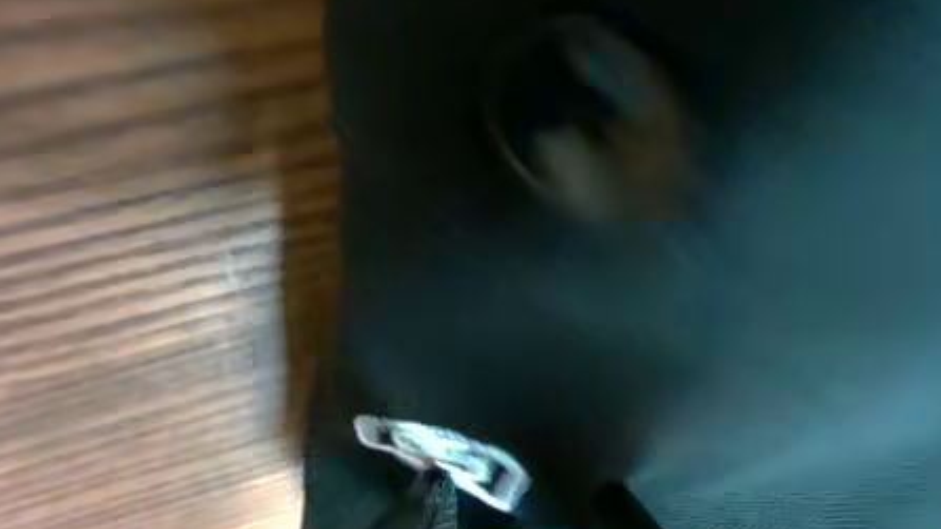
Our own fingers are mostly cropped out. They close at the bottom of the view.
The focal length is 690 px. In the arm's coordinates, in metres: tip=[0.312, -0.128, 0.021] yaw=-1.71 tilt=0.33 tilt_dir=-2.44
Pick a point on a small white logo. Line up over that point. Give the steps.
Small white logo: at (443, 458)
Where the gripper would land: (490, 407)
Error right in the picture ≈ -0.009 m
Error up in the picture ≈ -0.006 m
Picture right, in the arm's axes = (cos(yaw), sin(yaw)) = (cos(-1.71), sin(-1.71)) = (-0.139, -0.990)
Picture up, in the arm's axes = (-sin(yaw), cos(yaw)) = (0.990, -0.139)
Move = error right * picture right + error up * picture up = -0.009 * (-0.139, -0.990) + (-0.006) * (0.990, -0.139) = (-0.005, 0.010) m
Target = tip + move = (0.312, -0.128) + (-0.005, 0.010) = (0.307, -0.118) m
Length of the move = sqrt((-0.005)^2 + 0.010^2) = 0.011 m
Lined up before the move (within 0.02 m)? 0.011 < 0.02, so yes
